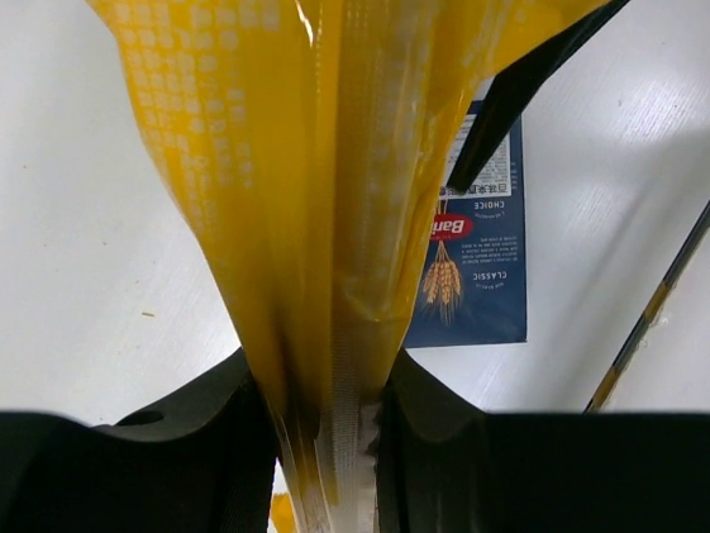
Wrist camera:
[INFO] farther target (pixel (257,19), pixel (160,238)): Pixel (160,238)
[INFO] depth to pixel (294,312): 3 in
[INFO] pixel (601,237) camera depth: 19 in
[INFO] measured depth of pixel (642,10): 18 in
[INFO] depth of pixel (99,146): 19 in
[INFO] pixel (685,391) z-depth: 19 in
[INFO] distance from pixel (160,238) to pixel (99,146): 4 in
